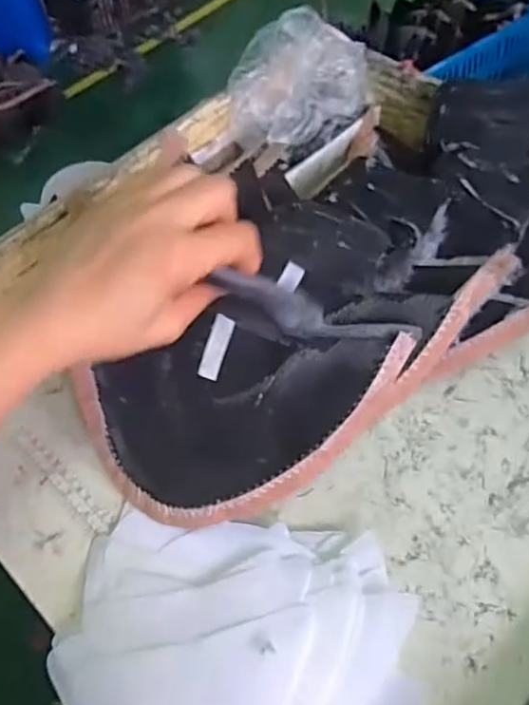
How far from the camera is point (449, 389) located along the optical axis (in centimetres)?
48.3

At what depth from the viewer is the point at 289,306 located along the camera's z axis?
0.345 metres

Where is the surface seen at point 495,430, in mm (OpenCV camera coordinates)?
(175, 60, 459)

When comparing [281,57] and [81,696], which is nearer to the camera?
[81,696]

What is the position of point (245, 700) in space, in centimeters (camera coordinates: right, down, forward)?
(-1.1, 19.8, 33.6)

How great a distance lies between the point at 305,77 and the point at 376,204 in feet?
0.528

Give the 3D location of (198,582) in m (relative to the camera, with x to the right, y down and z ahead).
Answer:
(-0.044, 0.152, 0.394)

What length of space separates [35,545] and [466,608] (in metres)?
0.300

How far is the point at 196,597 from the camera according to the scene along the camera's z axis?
0.387m

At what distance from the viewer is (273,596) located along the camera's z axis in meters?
0.379

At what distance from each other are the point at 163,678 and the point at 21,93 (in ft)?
6.661

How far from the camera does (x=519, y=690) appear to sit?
0.357 metres

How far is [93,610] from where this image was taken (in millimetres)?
391

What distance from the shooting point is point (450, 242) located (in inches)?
20.02

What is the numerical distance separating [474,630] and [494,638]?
12 millimetres

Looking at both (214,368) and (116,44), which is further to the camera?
(116,44)

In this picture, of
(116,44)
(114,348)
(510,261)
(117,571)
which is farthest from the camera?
(116,44)

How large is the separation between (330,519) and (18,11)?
228.1 cm

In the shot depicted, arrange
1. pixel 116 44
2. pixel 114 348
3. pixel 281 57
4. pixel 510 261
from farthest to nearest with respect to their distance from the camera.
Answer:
pixel 116 44
pixel 281 57
pixel 510 261
pixel 114 348

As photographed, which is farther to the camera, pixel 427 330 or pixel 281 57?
pixel 281 57

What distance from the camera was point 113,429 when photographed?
446 mm

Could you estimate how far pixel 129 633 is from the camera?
37.5 centimetres

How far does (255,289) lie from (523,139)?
0.330 m
